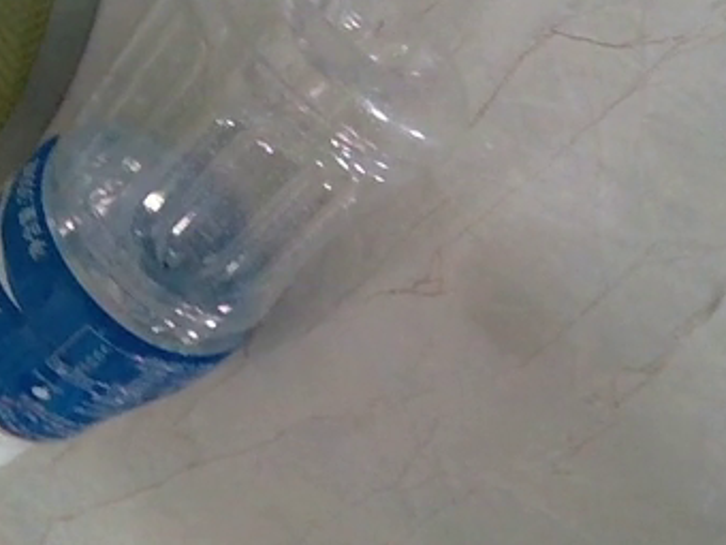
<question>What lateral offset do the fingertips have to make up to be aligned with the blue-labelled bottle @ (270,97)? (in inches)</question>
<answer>Left by 0.7 in.</answer>
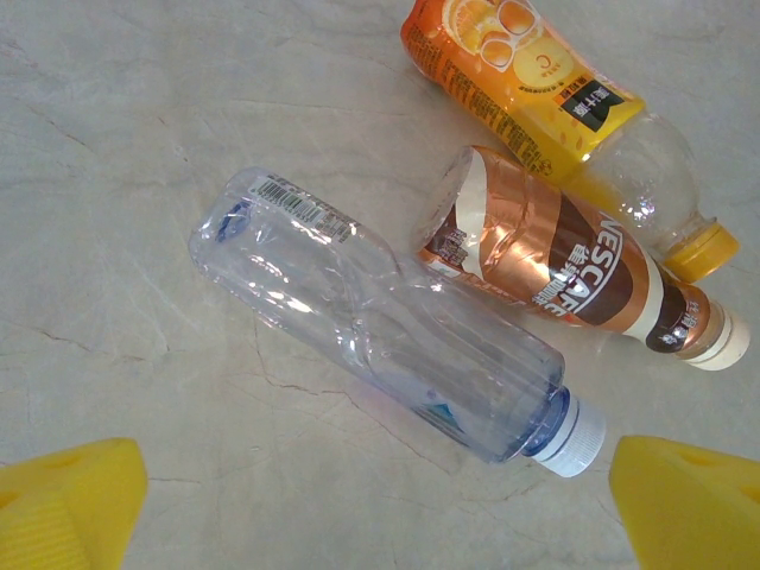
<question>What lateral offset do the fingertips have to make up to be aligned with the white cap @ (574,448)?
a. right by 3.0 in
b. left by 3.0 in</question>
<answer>a.</answer>
